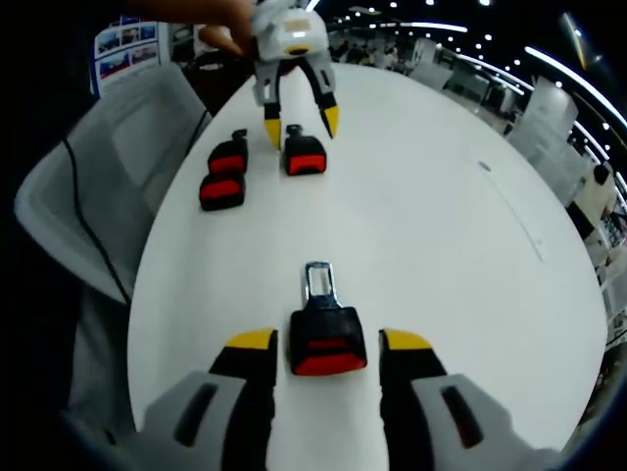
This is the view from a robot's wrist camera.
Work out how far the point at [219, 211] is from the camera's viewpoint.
The depth is 0.208 m.
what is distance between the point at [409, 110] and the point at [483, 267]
Somewhere around 0.514 m.
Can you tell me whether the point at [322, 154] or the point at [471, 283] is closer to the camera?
The point at [471, 283] sits closer.
